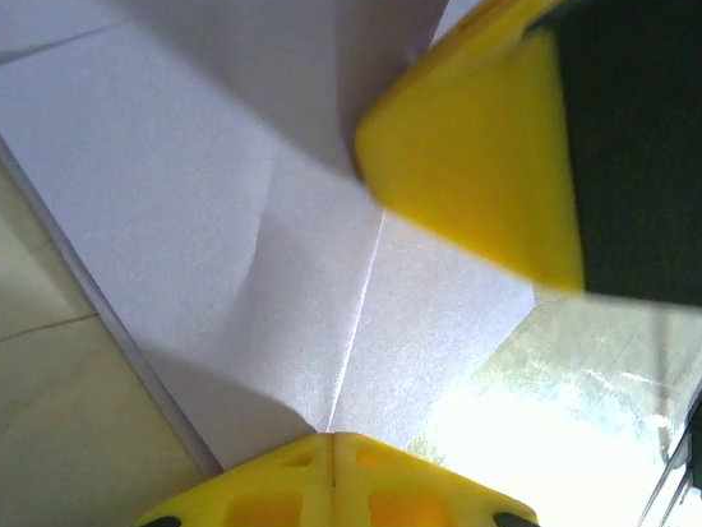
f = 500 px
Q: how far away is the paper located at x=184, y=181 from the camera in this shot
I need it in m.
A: 0.069 metres
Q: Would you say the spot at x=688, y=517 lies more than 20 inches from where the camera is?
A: No
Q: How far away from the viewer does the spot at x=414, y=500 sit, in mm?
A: 71 millimetres
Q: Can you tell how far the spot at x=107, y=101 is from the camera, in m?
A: 0.061 metres
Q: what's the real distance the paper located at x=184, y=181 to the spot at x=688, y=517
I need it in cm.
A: 35.6 centimetres
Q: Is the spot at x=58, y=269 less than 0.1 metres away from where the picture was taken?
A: Yes
